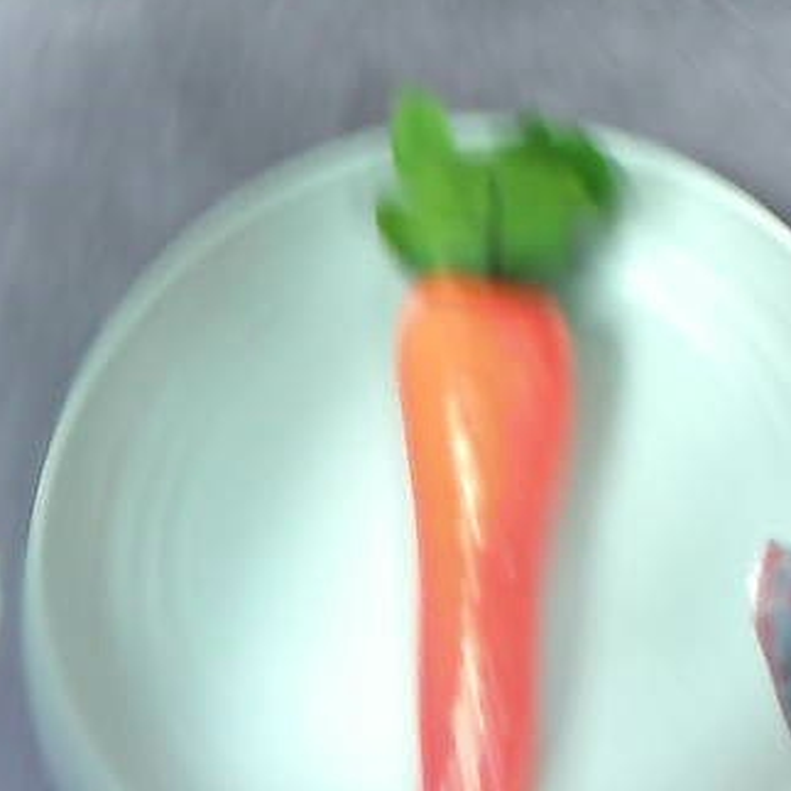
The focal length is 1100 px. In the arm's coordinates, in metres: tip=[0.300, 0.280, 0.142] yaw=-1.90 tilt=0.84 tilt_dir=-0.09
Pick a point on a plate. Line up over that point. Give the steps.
Plate: at (224, 564)
Where the gripper would land: (504, 699)
Error right in the image ≈ -0.072 m
Error up in the image ≈ 0.037 m
Image right, in the arm's axes = (cos(yaw), sin(yaw)) = (cos(-1.90), sin(-1.90)) = (-0.323, -0.946)
Image up, in the arm's axes = (-sin(yaw), cos(yaw)) = (0.946, -0.323)
Move = error right · image right + error up · image up = -0.072 · (-0.323, -0.946) + 0.037 · (0.946, -0.323) = (0.058, 0.056) m
Target = tip + move = (0.300, 0.280) + (0.058, 0.056) = (0.358, 0.336) m
Length of the move = √(0.058² + 0.056²) = 0.081 m
Lined up before the move (within 0.02 m)? 0.081 ≥ 0.02, so no
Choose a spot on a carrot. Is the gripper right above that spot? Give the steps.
Carrot: at (491, 226)
Where the gripper would land: (504, 699)
Error right in the image ≈ 0.005 m
Error up in the image ≈ 0.096 m
Image right, in the arm's axes = (cos(yaw), sin(yaw)) = (cos(-1.90), sin(-1.90)) = (-0.323, -0.946)
Image up, in the arm's axes = (-sin(yaw), cos(yaw)) = (0.946, -0.323)
Move = error right · image right + error up · image up = 0.005 · (-0.323, -0.946) + 0.096 · (0.946, -0.323) = (0.089, -0.036) m
Target = tip + move = (0.300, 0.280) + (0.089, -0.036) = (0.389, 0.244) m
Length of the move = √(0.089² + (-0.036)²) = 0.096 m
Lined up (within 0.02 m)? 0.096 ≥ 0.02, so no
